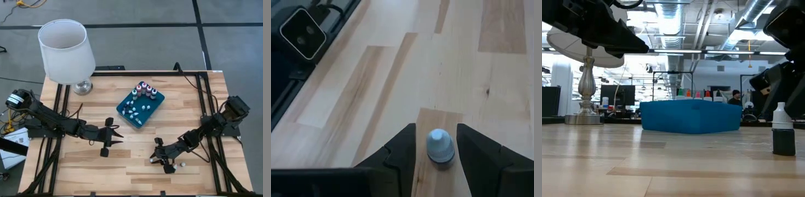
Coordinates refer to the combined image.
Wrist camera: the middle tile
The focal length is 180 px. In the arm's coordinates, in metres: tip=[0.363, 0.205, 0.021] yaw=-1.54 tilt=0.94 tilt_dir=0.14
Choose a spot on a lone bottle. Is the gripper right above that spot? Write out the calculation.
Lone bottle: at (439, 145)
Going straight down, the gripper lands at: (436, 129)
Offset right in the image ≈ 0.002 m
Offset up in the image ≈ -0.011 m
Image right, in the arm's axes = (cos(yaw), sin(yaw)) = (cos(-1.54), sin(-1.54)) = (0.031, -1.000)
Image up, in the arm's axes = (-sin(yaw), cos(yaw)) = (1.000, 0.031)
Move = offset right × image right + offset up × image up = 0.002 × (0.031, -1.000) + (-0.011) × (1.000, 0.031) = (-0.011, -0.002) m
Target = tip + move = (0.363, 0.205) + (-0.011, -0.002) = (0.352, 0.203) m
Length of the move = √((-0.011)² + (-0.002)²) = 0.011 m
Lined up (within 0.02 m)? 0.011 < 0.02, so yes
